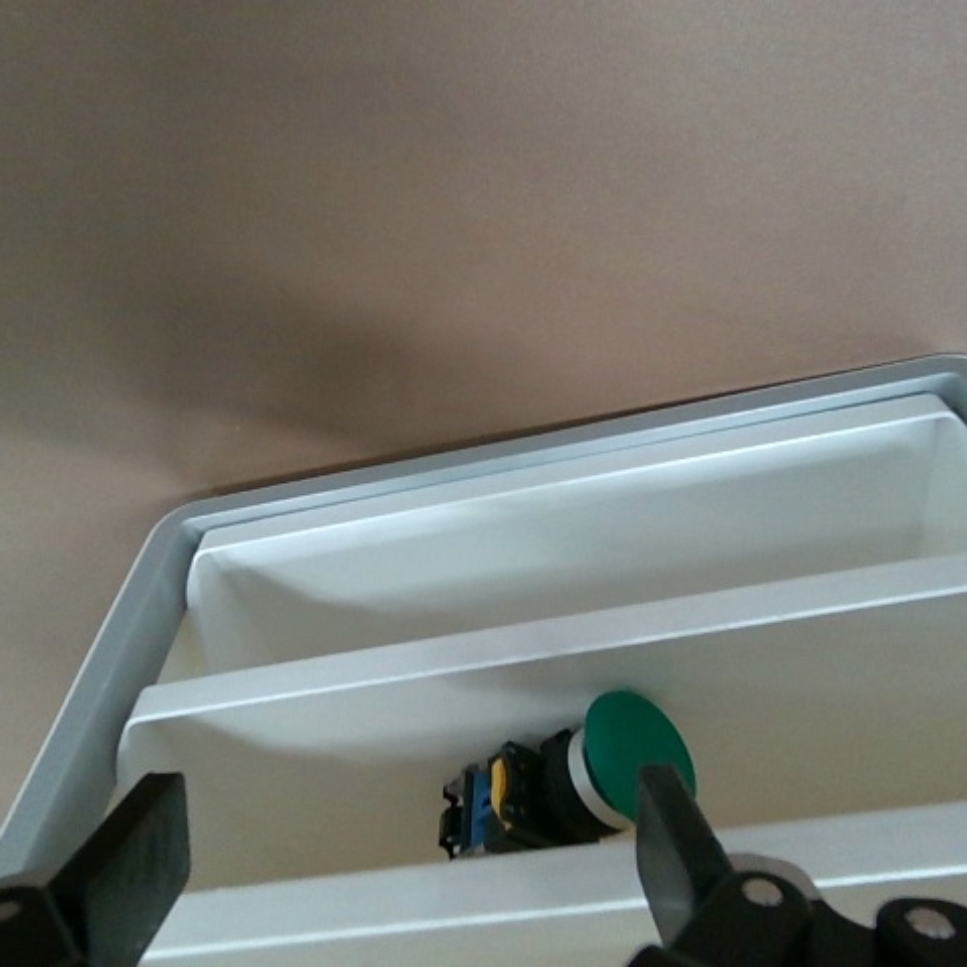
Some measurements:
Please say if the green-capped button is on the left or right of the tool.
right

